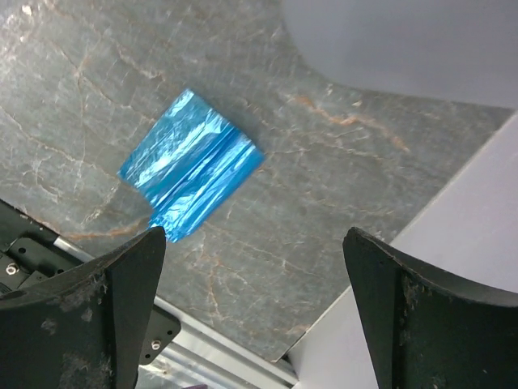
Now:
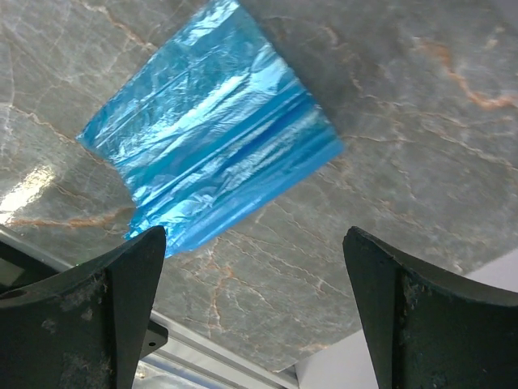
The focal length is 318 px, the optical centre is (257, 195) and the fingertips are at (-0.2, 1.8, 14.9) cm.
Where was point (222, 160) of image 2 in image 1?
[197, 172]
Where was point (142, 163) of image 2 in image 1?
[152, 184]
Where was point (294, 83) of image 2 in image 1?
[228, 125]
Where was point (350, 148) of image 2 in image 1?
[272, 159]
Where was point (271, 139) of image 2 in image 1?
[222, 155]
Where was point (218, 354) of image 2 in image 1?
[222, 345]
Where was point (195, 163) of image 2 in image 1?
[183, 176]
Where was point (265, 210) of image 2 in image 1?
[231, 208]
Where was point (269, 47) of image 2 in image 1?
[212, 110]
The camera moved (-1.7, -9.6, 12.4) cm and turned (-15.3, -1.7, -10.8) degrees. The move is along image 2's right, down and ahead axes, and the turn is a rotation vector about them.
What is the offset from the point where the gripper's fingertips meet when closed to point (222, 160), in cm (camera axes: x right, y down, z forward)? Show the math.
In image 1: (197, 172)
Lens distortion: small
Without the rotation = (197, 172) rotated by (15.3, 1.7, 10.8) degrees = (217, 73)
Disparity in y = 73 - 160 = -87 px
Pixels from centre = 73 - 195 = -122 px
Depth = (focal length × move down - pixels from centre × move ahead) / disparity = (318 × (-9.6) - (-122) × 12.4) / (-87) = (-3052.8 - (-1512.8)) / (-87) = -1540 / (-87) = 17.7 cm
Right of the camera = (x - centre x) × depth / focal length = (222 - 257) × 17.7 / 318 = -1.9 cm
Down from the camera = (y - centre y) × depth / focal length = (160 - 195) × 17.7 / 318 = -1.9 cm
Offset = (right, down, depth) - fingertips = (-1.9, -1.9, 17.7) - (-0.2, 1.8, 14.9) = (-1.7, -3.7, 2.8) cm
Would the fingertips close on that exact spot? no
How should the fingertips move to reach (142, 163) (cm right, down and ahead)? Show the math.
In image 1: (152, 184)
Lens distortion: small
Without the rotation = (152, 184) rotated by (15.3, 1.7, 10.8) degrees = (169, 77)
Disparity in y = 77 - 163 = -86 px
Pixels from centre = 77 - 195 = -118 px
Depth = (focal length × move down - pixels from centre × move ahead) / disparity = (318 × (-9.6) - (-118) × 12.4) / (-86) = (-3052.8 - (-1463.2)) / (-86) = -1589.6 / (-86) = 18.5 cm
Right of the camera = (x - centre x) × depth / focal length = (142 - 257) × 18.5 / 318 = -6.7 cm
Down from the camera = (y - centre y) × depth / focal length = (163 - 195) × 18.5 / 318 = -1.9 cm
Offset = (right, down, depth) - fingertips = (-6.7, -1.9, 18.5) - (-0.2, 1.8, 14.9) = (-6.5, -3.7, 3.6) cm
Would the fingertips close on that exact spot? no
